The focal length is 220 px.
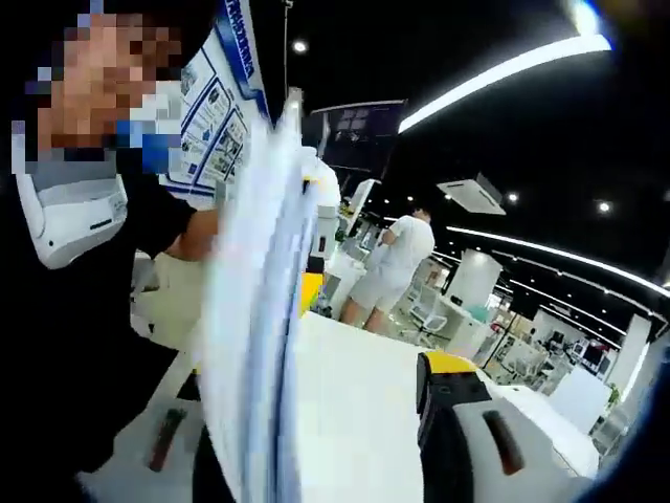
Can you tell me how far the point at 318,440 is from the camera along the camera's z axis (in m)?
0.243

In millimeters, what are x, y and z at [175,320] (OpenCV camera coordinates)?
(-1093, 451, 1178)

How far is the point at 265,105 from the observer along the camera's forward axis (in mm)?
2958

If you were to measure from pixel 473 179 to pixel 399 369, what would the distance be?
2905 millimetres

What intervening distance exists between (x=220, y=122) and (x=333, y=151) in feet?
6.625

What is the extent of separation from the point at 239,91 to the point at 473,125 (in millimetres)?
2789

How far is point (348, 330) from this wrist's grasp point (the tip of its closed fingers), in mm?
621

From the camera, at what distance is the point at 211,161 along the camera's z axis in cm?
234.7

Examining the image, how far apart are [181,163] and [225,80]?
96.8 centimetres

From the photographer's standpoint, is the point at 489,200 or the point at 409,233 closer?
the point at 409,233

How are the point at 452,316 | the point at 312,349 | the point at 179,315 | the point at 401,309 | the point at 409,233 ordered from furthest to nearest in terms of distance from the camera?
the point at 401,309, the point at 452,316, the point at 409,233, the point at 179,315, the point at 312,349

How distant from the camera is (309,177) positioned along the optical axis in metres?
0.228

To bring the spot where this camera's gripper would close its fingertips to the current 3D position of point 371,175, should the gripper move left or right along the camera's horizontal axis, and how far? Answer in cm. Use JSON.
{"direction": "right", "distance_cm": 12.3}

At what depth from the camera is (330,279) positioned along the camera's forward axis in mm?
2226

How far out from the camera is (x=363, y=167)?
0.774 metres

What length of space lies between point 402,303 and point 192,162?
4.466 meters

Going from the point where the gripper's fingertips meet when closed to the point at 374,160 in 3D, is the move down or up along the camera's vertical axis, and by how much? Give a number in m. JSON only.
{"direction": "up", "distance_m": 0.397}

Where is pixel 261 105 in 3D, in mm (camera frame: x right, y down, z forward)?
(-1160, -2372, 2772)

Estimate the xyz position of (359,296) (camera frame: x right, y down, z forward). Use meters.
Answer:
(0.219, 0.357, 1.868)

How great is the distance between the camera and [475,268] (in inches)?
194.09

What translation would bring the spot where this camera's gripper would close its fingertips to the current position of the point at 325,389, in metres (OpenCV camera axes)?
(-0.029, 0.211, 0.250)

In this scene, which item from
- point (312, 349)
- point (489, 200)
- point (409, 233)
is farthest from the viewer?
point (489, 200)

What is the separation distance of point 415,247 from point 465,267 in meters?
4.453

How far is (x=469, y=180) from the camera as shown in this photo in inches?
99.82

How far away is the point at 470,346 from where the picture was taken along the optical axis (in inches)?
110.02

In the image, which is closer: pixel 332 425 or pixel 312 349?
pixel 332 425
